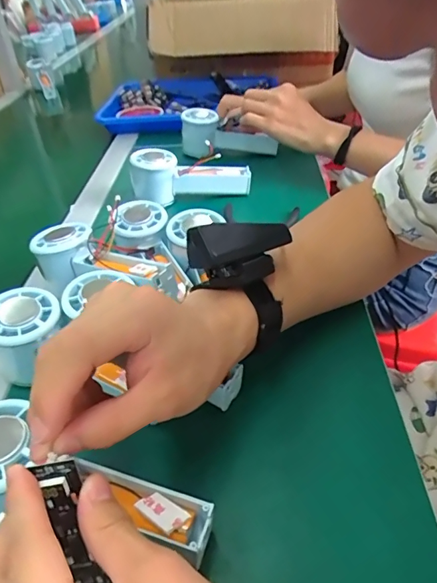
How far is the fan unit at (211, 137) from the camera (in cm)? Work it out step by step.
Edges: (182, 147), (278, 143)
True span ≈ 14.7 cm
Apparent span = √((278 - 182)² + (147 - 143)²) = 96 px
Focal length ≈ 450 px
Distance from the camera = focal length × true span / apparent span = 450 × 14.7 / 96 = 68.9 cm
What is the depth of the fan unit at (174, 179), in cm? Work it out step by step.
Edges: (129, 168), (249, 193)
True span ≈ 16.1 cm
Apparent span = √((249 - 129)² + (193 - 168)²) = 123 px
Distance from the camera = focal length × true span / apparent span = 450 × 16.1 / 123 = 58.9 cm
